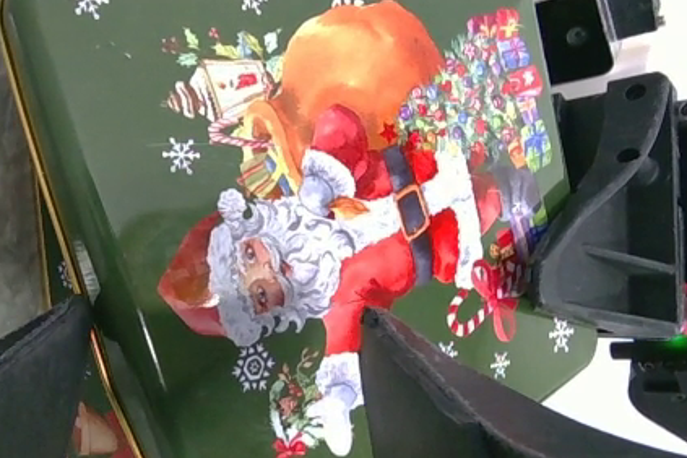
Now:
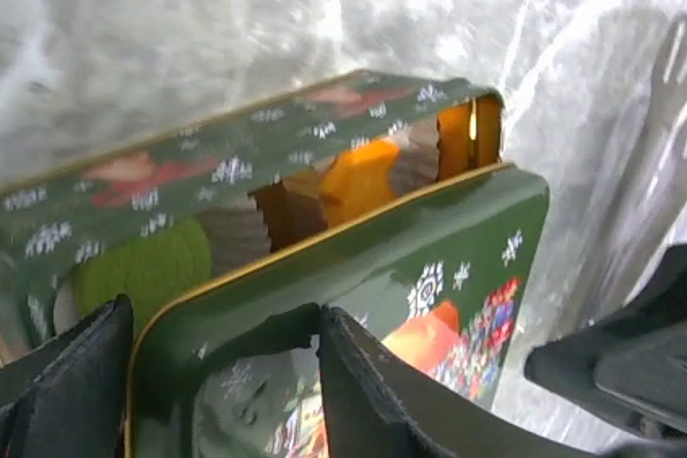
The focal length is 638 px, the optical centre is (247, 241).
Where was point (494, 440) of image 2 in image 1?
on the gripper
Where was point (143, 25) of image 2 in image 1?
out of view
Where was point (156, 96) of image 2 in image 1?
out of view
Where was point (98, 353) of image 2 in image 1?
on the gripper
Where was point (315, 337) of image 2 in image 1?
moved
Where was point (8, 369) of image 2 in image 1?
on the gripper
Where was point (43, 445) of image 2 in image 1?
on the gripper
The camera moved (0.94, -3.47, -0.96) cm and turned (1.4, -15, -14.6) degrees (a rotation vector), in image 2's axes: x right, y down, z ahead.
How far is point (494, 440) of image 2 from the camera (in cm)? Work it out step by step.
Match in image 1: it moves with the camera, so can't triangulate
Estimated depth: about 7.2 cm
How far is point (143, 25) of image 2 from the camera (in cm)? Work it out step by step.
Match in image 1: out of view, so can't triangulate
Estimated depth: about 18.1 cm
